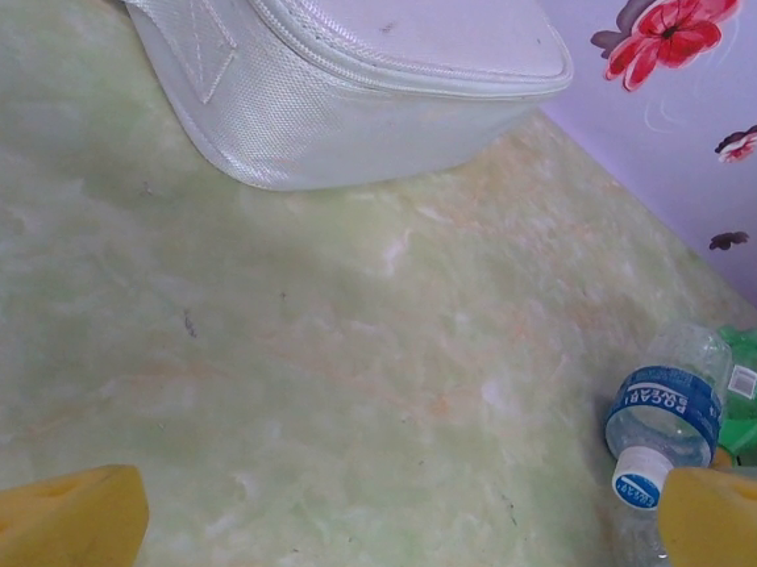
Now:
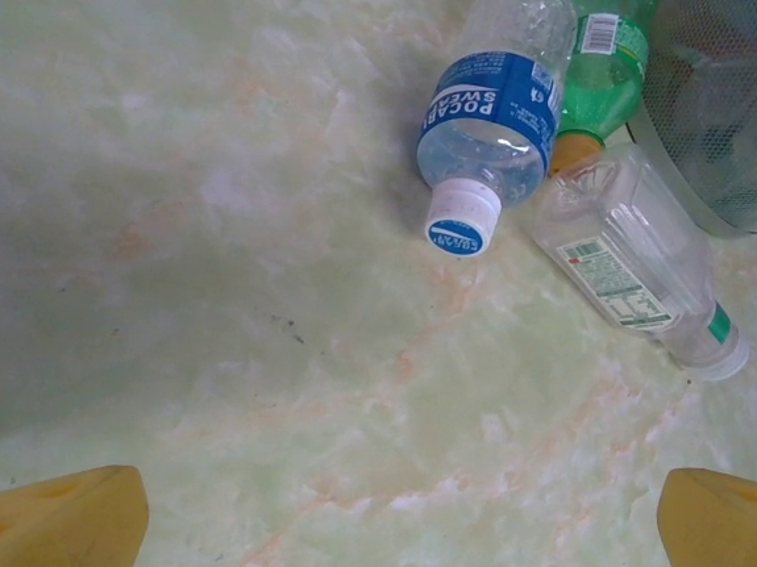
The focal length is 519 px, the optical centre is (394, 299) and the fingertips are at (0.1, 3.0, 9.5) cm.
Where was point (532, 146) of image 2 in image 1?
[707, 446]
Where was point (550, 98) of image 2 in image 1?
[719, 416]
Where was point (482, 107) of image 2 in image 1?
[677, 406]
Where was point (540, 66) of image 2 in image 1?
[715, 392]
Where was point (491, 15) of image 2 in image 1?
[677, 343]
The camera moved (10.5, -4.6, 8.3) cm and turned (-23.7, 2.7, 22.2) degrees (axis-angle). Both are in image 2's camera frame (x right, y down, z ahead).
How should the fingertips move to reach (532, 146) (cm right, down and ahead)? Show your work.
Match in image 1: (707, 446)
Lens distortion: small
Corrected for the turn = (707, 446) rotated by (23.7, -2.7, -22.2) degrees = (670, 108)
Shift in x = 670 - 532 = 138 px
Pixels from centre = 670 - 394 = 276 px
Depth = (focal length × move right - pixels from centre × move ahead) / shift = (519 × 10.5 - 276 × 8.3) / 138 = (5449.5 - 2290.8) / 138 = 3158.7 / 138 = 22.9 cm
Right of the camera = (x - centre x) × depth / focal length = (532 - 394) × 22.9 / 519 = 6.1 cm
Down from the camera = (y - centre y) × depth / focal length = (146 - 299) × 22.9 / 519 = -6.8 cm
From the fingertips = (right, down, depth) - fingertips = (6.1, -6.8, 22.9) - (0.1, 3.0, 9.5) = (6.0, -9.8, 13.4) cm
Between the fingers? no
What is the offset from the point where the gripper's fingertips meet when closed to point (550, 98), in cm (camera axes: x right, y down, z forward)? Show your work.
Match in image 1: (719, 416)
Lens distortion: small
Corrected for the turn = (719, 416) rotated by (23.7, -2.7, -22.2) degrees = (677, 73)
Shift in x = 677 - 550 = 127 px
Pixels from centre = 677 - 394 = 283 px
Depth = (focal length × move right - pixels from centre × move ahead) / shift = (519 × 10.5 - 283 × 8.3) / 127 = (5449.5 - 2348.9) / 127 = 3100.6 / 127 = 24.4 cm
Right of the camera ≈ 7.4 cm
Down from the camera ≈ -9.6 cm
From the fingertips = (right, down, depth) - fingertips = (7.4, -9.6, 24.4) - (0.1, 3.0, 9.5) = (7.3, -12.6, 14.9) cm
Between the fingers? no
